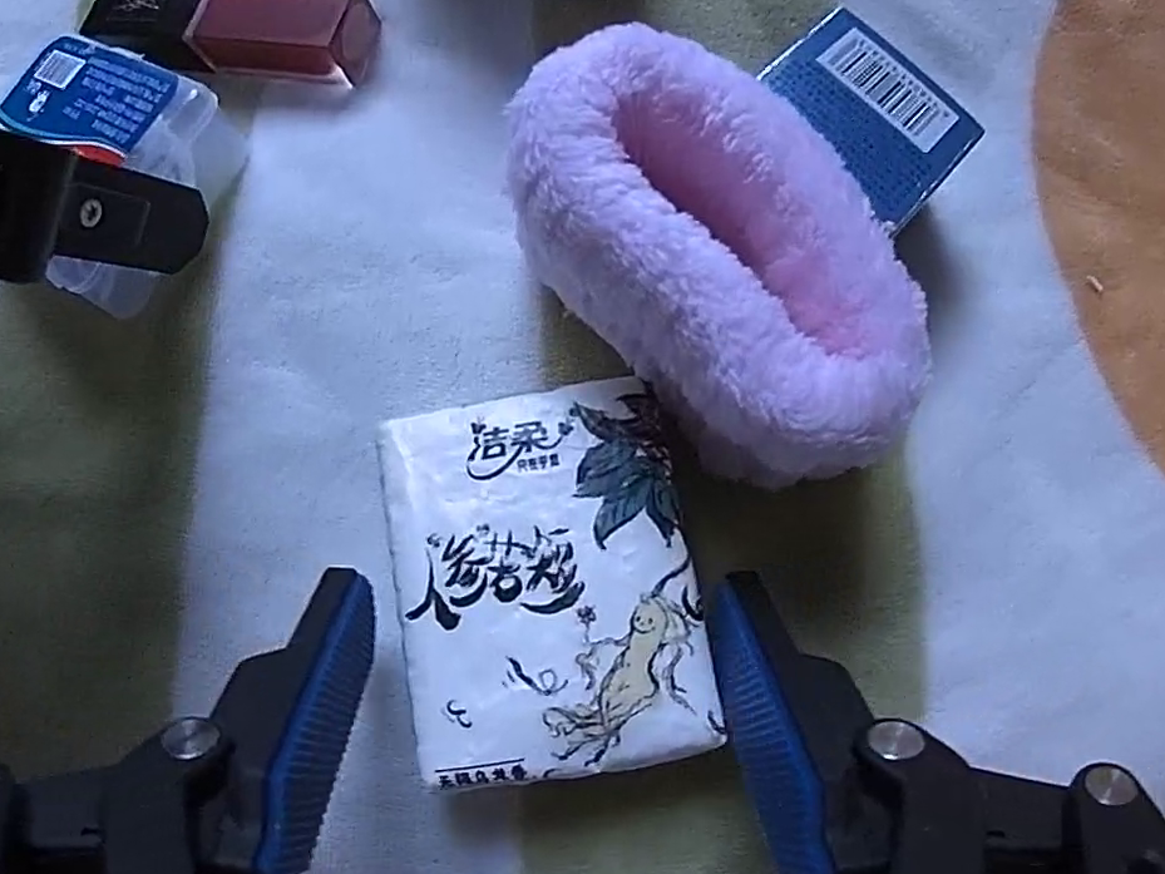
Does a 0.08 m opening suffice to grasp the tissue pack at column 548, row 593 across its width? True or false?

True.

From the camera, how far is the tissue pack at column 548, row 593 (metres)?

0.103 m.

